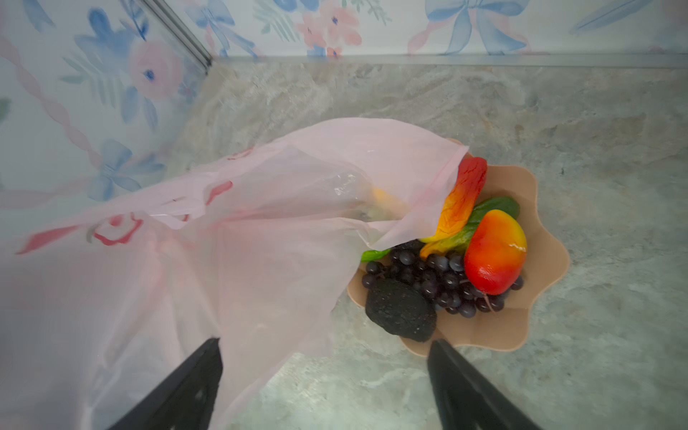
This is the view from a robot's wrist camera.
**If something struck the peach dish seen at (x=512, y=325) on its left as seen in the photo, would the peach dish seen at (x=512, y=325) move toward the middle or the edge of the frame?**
the edge

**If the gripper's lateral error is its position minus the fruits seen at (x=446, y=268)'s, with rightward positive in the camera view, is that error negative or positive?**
negative

